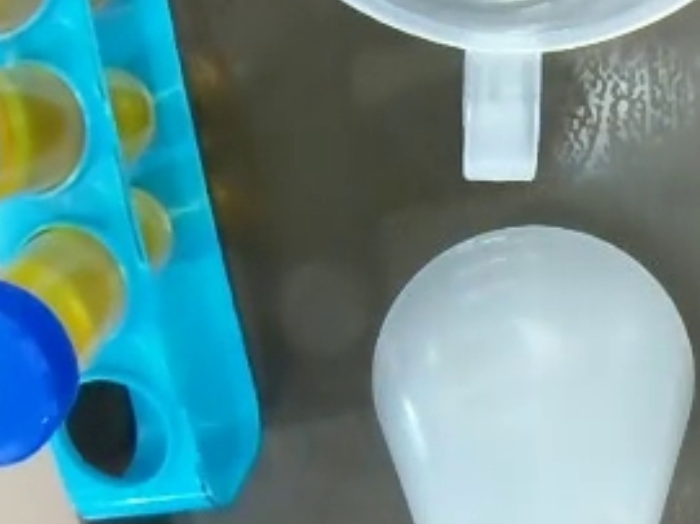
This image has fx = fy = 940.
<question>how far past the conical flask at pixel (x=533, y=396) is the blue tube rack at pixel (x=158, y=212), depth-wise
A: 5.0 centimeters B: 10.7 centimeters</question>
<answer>A</answer>
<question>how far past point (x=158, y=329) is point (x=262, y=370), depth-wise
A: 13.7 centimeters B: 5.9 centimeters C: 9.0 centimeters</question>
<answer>B</answer>
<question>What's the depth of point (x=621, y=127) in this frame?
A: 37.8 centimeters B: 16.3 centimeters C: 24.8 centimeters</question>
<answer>C</answer>
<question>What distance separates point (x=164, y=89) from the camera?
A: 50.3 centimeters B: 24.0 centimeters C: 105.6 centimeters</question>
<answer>B</answer>
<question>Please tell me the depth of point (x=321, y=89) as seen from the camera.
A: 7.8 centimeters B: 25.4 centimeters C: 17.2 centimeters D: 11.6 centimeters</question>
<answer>B</answer>
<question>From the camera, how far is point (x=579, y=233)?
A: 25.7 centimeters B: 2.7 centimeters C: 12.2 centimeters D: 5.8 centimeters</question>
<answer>A</answer>
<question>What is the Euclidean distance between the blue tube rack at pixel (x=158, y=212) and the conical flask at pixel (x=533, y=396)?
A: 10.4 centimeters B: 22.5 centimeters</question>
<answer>A</answer>
